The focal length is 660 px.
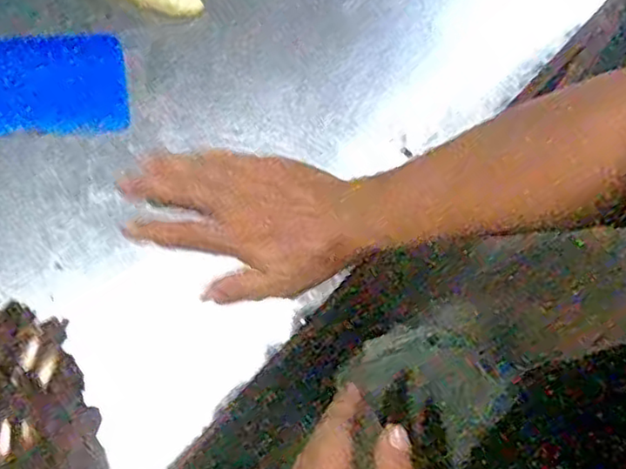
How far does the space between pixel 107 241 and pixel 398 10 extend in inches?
11.75

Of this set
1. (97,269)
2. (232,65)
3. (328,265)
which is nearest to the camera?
(328,265)

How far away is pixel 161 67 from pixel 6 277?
204 millimetres

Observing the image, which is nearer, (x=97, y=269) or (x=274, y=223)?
(x=274, y=223)

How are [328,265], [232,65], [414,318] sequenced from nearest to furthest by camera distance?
1. [414,318]
2. [328,265]
3. [232,65]

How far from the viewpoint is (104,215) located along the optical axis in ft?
1.619

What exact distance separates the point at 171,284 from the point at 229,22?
0.222 metres

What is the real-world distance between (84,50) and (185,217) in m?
0.198

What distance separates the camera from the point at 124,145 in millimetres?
509

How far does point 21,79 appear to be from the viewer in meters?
0.524

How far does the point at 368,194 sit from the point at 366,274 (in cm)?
5.6

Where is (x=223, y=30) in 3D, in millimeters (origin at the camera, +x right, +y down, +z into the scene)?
(-74, -168, 538)

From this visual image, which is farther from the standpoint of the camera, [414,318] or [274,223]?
[274,223]

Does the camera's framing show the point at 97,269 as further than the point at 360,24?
No

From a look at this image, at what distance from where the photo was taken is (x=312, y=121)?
1.691 ft

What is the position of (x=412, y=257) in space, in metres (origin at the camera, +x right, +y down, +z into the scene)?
(0.058, 0.014, 0.397)

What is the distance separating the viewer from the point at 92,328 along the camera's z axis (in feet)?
1.553

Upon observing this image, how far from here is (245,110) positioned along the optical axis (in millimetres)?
521

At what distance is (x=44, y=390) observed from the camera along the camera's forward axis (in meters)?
0.460

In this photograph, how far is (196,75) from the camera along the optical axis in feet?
1.738

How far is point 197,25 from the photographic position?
53.9 centimetres

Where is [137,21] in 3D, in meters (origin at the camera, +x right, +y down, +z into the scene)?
(-0.146, -0.177, 0.541)

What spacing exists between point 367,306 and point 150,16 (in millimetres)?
311
